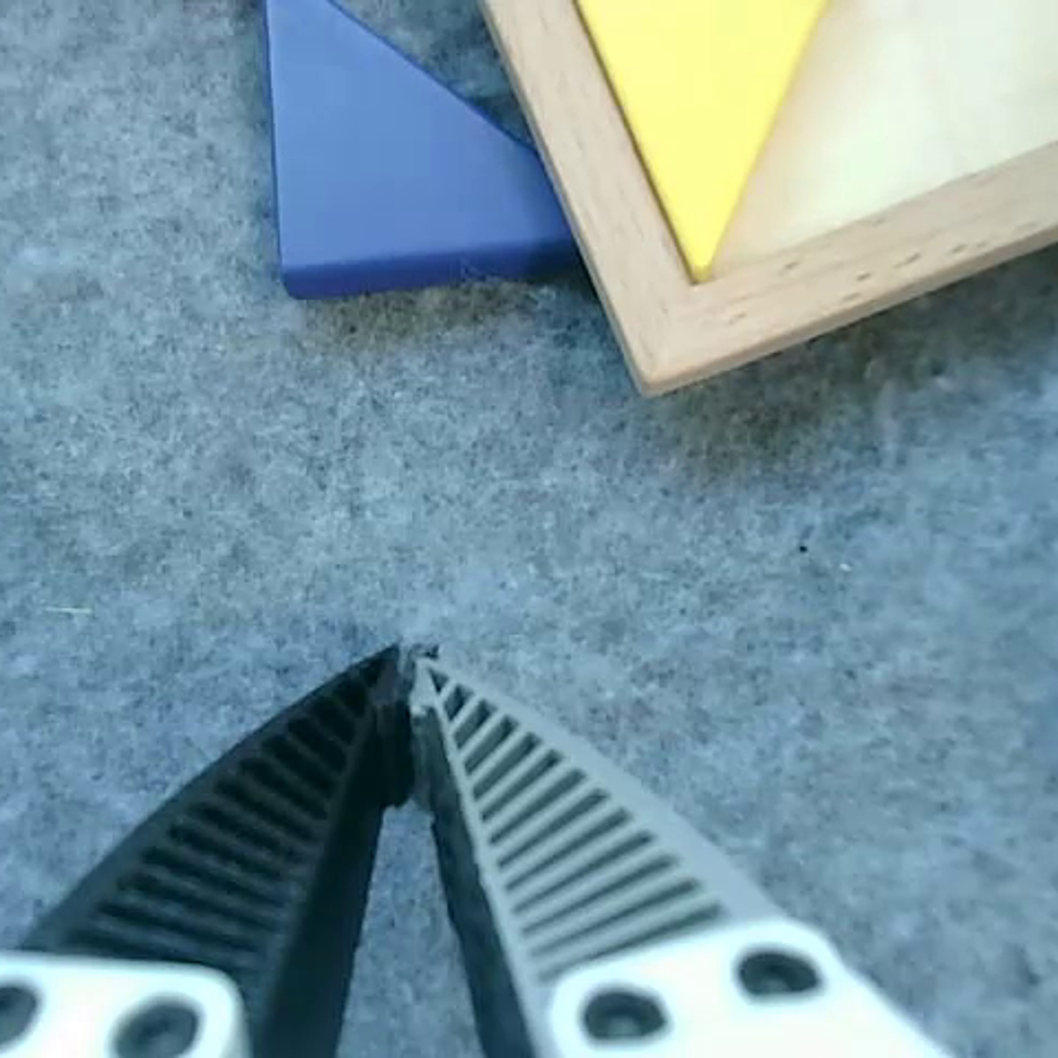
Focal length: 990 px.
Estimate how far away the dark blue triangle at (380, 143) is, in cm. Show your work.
Physical size ≈ 3.2 cm
Endpoints: (272, 151), (512, 134)
Apparent size = √((512 - 272)² + (151 - 134)²) = 241 px
Distance = focal length · physical size / apparent size = 990 · 3.2 / 241 = 13.1 cm
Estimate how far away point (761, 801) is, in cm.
12.5
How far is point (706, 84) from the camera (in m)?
0.121
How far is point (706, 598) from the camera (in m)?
0.128
